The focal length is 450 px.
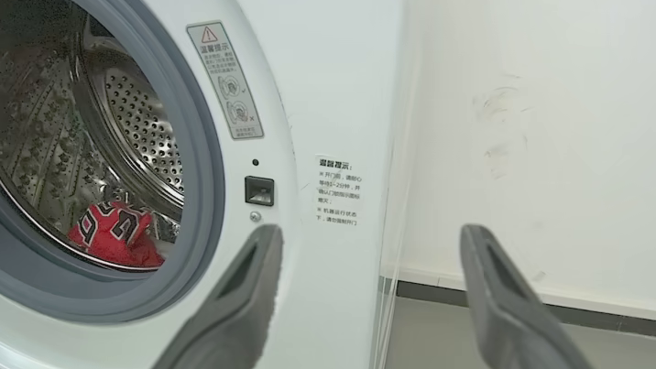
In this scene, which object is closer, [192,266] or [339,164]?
[339,164]

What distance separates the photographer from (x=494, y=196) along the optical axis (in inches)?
35.47

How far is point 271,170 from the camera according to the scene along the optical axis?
34.3 centimetres

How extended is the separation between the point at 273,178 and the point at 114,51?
56.4cm

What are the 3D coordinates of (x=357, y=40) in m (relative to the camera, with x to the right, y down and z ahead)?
(0.018, -0.086, 0.277)

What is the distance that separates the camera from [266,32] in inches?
11.37

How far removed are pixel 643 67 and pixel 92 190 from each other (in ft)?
3.115

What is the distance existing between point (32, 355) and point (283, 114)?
15.85 inches

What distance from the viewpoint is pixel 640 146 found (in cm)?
79.5

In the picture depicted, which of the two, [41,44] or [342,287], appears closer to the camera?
[342,287]

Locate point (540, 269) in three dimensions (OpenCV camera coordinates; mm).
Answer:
(450, 180, 921)

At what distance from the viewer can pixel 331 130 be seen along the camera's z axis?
30.1 cm

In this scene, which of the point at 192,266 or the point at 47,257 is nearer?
the point at 192,266

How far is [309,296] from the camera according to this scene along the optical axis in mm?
352

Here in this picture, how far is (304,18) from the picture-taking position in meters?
0.280

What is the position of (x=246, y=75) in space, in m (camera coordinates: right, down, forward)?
(-0.055, -0.075, 0.322)

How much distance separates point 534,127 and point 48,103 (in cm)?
82.0

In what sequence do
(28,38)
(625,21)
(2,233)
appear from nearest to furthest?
(2,233) < (28,38) < (625,21)

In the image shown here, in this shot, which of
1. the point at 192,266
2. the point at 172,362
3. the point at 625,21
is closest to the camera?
the point at 172,362

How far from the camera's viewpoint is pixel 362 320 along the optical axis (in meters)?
0.349

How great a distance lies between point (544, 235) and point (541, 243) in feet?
0.057

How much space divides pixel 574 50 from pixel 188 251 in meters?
0.734

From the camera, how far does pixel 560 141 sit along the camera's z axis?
2.726 feet
